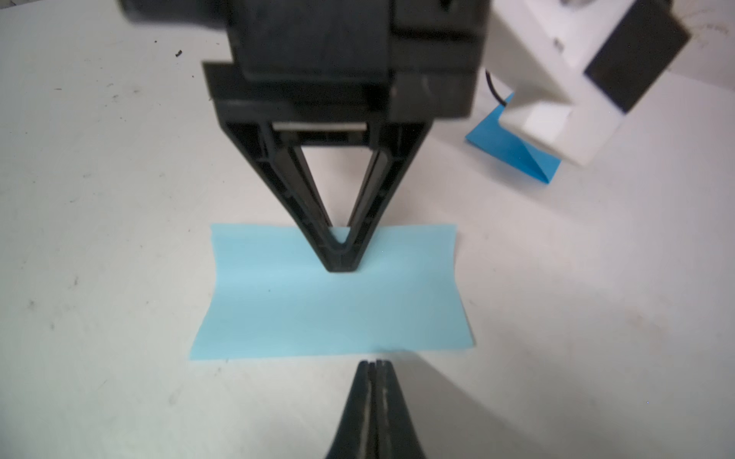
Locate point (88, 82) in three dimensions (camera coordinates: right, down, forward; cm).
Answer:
(-24.6, -11.8, 22.4)

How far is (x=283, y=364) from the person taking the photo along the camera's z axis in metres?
0.11

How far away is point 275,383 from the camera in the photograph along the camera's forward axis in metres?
0.10

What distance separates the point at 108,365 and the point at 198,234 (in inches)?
2.47

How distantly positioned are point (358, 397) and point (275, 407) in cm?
4.7

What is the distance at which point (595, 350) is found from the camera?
11.7cm

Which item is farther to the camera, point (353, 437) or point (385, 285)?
point (385, 285)

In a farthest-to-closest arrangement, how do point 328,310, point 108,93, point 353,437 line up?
point 108,93
point 328,310
point 353,437

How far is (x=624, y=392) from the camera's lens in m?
0.11

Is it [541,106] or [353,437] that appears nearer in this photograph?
[353,437]

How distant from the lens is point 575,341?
119 mm

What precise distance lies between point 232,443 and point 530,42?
16.0 centimetres

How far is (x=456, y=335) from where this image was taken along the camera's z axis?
11.8cm

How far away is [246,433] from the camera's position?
9.6 cm

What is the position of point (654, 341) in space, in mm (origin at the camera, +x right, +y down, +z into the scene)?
(133, 50, 120)

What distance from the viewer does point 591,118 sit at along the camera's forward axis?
0.10 meters

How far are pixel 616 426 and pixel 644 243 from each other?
0.339 ft
